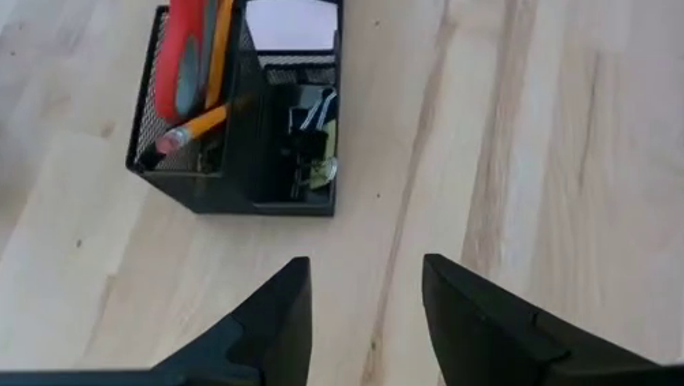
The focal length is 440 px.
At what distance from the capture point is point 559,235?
11.99 inches

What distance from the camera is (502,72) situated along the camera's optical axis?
0.340m

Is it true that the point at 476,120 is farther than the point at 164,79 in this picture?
Yes

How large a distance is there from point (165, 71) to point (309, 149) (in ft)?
0.402

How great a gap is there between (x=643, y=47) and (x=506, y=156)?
0.458ft

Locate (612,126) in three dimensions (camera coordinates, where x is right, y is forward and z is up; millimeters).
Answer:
(194, 324, 48)

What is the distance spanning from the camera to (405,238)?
12.17 inches

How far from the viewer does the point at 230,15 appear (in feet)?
0.829

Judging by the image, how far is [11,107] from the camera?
354mm

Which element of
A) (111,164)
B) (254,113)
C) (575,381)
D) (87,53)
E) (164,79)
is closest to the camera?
(575,381)

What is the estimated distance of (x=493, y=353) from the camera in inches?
2.81

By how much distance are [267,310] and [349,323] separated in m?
0.231

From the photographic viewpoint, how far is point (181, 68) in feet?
0.706

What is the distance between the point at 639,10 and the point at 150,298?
42.7 cm

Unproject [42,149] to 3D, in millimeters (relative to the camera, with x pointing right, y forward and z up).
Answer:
(-241, 342, 35)

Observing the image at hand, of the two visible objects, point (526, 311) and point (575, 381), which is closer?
point (575, 381)

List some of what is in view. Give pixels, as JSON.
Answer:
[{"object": "black mesh organizer", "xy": [240, 188]}]

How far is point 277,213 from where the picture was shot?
1.019ft
